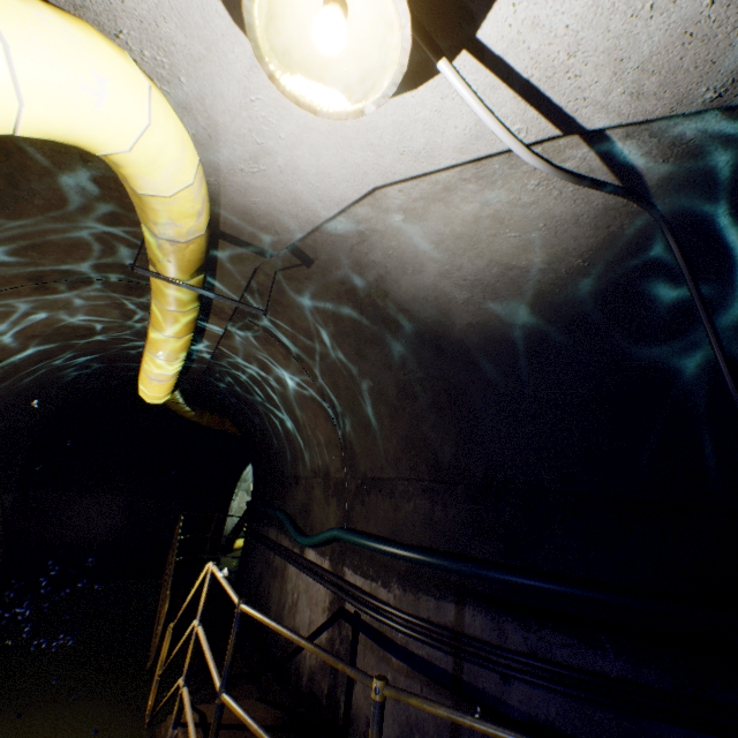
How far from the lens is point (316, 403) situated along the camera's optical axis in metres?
4.79

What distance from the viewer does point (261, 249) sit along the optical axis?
9.59 ft

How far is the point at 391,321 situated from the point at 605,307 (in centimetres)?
154

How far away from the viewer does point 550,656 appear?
8.07 ft

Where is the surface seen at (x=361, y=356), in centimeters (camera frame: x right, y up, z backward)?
(-7, 12, -355)

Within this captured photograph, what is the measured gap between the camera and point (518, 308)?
8.46ft

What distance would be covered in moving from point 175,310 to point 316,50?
8.52 ft

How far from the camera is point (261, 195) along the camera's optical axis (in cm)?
238

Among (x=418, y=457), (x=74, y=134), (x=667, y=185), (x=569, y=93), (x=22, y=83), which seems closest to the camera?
(x=22, y=83)

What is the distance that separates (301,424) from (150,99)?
442 cm

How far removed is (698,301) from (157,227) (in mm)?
3163

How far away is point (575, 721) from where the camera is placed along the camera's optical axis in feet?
7.58

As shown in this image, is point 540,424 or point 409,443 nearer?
point 540,424

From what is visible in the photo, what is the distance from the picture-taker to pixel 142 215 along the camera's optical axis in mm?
2268

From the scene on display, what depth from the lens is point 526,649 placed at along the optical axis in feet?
8.27

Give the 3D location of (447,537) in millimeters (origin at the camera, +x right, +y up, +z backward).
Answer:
(658, -1407, -3074)

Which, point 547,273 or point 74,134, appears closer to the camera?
point 74,134

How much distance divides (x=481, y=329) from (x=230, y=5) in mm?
2208

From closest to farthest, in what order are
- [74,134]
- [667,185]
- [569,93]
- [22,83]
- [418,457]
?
[22,83] → [74,134] → [569,93] → [667,185] → [418,457]

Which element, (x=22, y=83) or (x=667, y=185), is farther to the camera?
(x=667, y=185)

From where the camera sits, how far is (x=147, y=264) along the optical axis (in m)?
3.54

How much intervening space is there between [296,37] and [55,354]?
225 inches

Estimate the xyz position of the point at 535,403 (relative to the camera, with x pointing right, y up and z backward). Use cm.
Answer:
(124, -25, -274)
